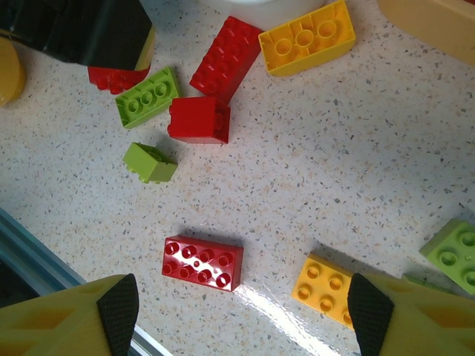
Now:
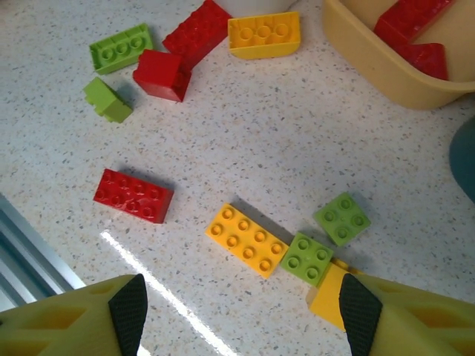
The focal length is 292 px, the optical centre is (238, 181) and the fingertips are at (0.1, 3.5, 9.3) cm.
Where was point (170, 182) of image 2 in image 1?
[236, 237]
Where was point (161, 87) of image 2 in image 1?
[201, 137]
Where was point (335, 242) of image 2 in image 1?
[461, 287]
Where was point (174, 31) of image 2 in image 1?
[199, 67]
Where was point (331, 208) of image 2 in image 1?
[446, 245]
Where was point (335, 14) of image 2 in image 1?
out of view
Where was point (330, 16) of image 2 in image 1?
out of view
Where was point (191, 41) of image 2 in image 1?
[221, 74]
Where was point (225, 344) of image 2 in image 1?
out of view
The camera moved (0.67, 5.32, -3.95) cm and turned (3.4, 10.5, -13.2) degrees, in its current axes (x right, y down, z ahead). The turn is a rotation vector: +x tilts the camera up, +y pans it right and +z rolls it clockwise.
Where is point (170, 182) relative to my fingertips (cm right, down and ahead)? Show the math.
Same point in image 1: (236, 237)
Lens distortion: small
Without the rotation = (236, 237) rotated by (-3.4, -10.5, 13.2) degrees = (166, 248)
Shift in y = 248 − 182 = 66 px
Pixels from centre = 248 − 181 = 67 px
Depth = (focal length × move down − pixels from centre × move ahead) / shift = (292 × 5.32 − 67 × (-3.95)) / 66 = (1553.44 − (-264.65)) / 66 = 1818.09 / 66 = 27.5 cm
Right of the camera = (x − centre x) × depth / focal length = (170 − 238) × 27.5 / 292 = -6.4 cm
Down from the camera = (y − centre y) × depth / focal length = (182 − 181) × 27.5 / 292 = 0.1 cm
From the fingertips = (right, down, depth) − fingertips = (-6.4, 0.1, 27.5) − (0.1, 3.5, 9.3) = (-6.5, -3.4, 18.2) cm
If I closed now, would that point be between the fingertips? no
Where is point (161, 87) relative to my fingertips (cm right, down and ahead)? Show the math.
Same point in image 1: (201, 137)
Lens distortion: small
Without the rotation = (201, 137) rotated by (-3.4, -10.5, 13.2) degrees = (155, 139)
Shift in y = 139 − 87 = 52 px
Pixels from centre = 139 − 181 = -42 px
Depth = (focal length × move down − pixels from centre × move ahead) / shift = (292 × 5.32 − (-42) × (-3.95)) / 52 = (1553.44 − 165.9) / 52 = 1387.54 / 52 = 26.7 cm
Right of the camera = (x − centre x) × depth / focal length = (161 − 238) × 26.7 / 292 = -7.0 cm
Down from the camera = (y − centre y) × depth / focal length = (87 − 181) × 26.7 / 292 = -8.6 cm
From the fingertips = (right, down, depth) − fingertips = (-7.0, -8.6, 26.7) − (0.1, 3.5, 9.3) = (-7.1, -12.1, 17.4) cm
If I closed now, would that point be between the fingertips? no
